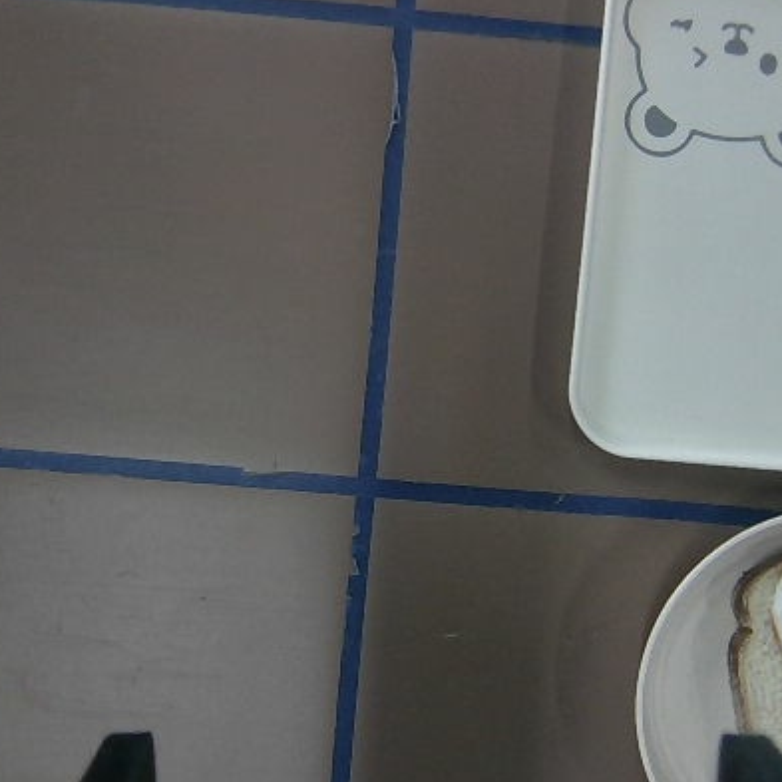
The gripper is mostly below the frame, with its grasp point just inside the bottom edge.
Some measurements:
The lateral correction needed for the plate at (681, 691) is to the right.
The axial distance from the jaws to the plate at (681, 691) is 30.6 cm.
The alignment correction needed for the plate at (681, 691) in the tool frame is 15.2 cm right and 11.5 cm down.
